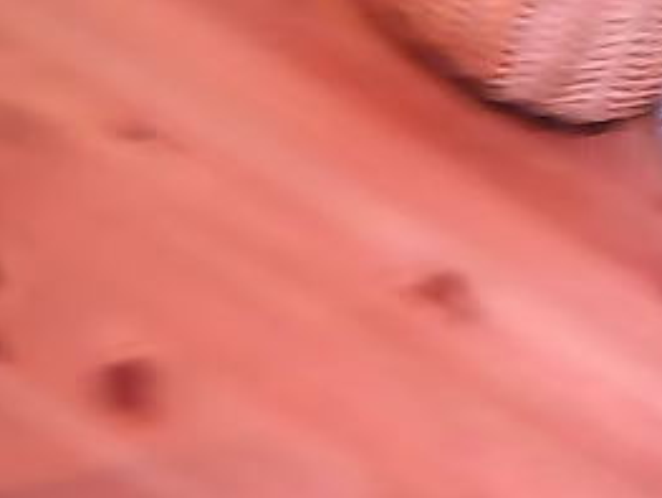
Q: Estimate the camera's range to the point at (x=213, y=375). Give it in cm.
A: 43.5cm
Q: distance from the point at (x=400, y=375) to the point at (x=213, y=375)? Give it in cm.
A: 7.6cm
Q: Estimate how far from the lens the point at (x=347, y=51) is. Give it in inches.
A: 24.2in
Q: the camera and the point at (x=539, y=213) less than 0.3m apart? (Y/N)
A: N
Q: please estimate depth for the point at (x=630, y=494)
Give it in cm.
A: 45.0cm
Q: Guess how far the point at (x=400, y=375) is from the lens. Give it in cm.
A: 46.1cm
